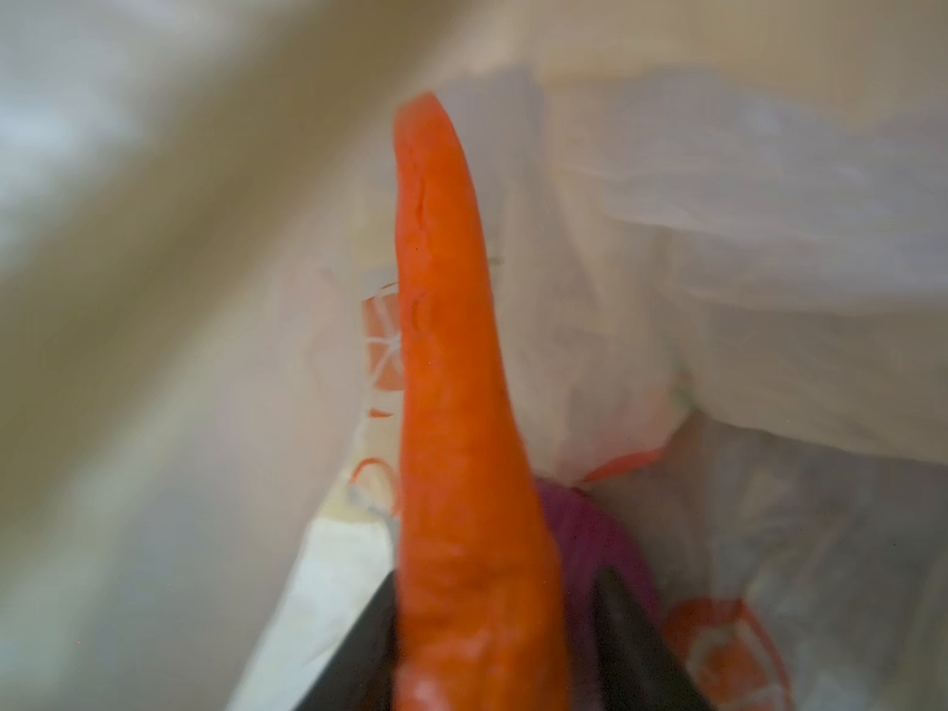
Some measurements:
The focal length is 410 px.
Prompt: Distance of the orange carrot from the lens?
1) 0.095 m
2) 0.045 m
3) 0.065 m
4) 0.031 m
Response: 3)

